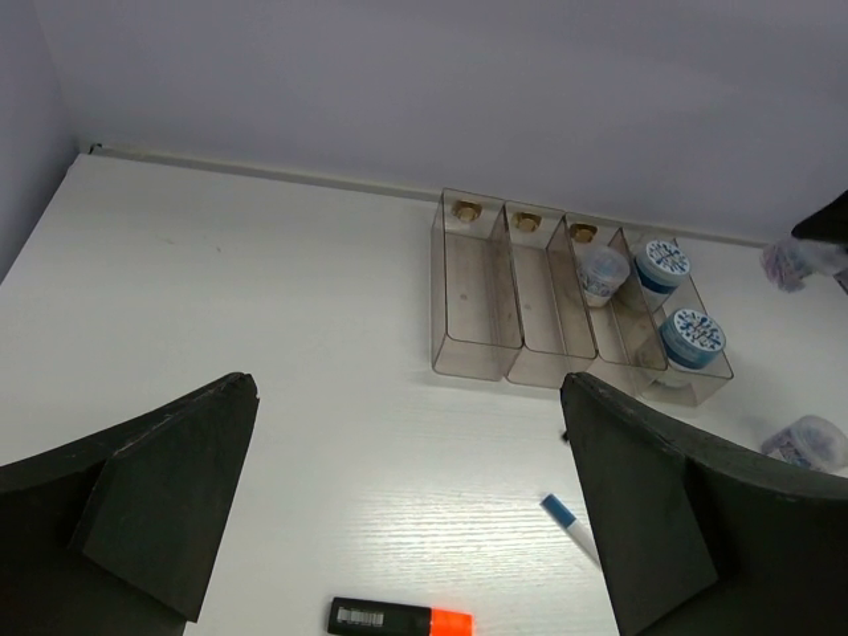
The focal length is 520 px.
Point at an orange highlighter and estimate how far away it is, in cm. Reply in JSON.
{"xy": [354, 616], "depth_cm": 36.6}
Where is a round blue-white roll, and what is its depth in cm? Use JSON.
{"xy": [693, 337], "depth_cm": 54.4}
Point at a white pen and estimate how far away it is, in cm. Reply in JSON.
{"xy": [551, 504], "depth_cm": 46.5}
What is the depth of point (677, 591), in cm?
8.3
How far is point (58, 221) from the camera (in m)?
0.54
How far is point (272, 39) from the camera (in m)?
0.57
